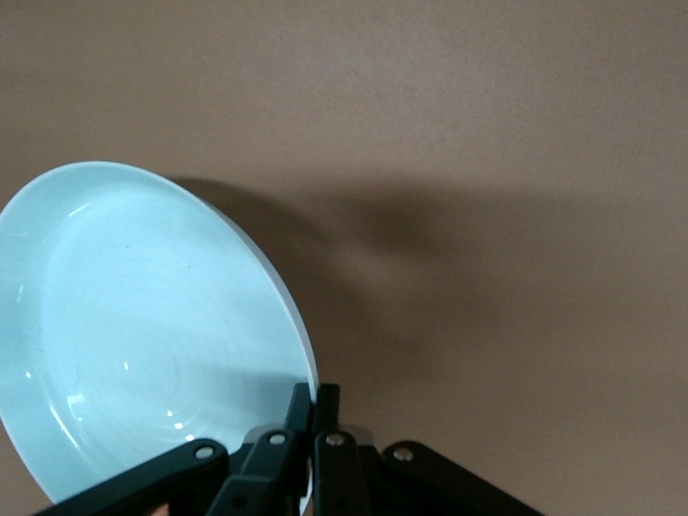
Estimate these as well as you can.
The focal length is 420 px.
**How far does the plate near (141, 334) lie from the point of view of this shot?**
Around 19.2 centimeters.

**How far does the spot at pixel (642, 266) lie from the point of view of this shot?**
Around 19.3 centimeters.

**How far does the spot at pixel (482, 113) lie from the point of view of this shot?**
Around 18.3 centimeters.

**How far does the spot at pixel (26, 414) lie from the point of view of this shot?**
Around 19.9 centimeters.

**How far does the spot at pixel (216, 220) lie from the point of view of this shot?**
Around 14.8 centimeters.

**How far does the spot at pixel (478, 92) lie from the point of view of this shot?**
Around 18.0 centimeters.

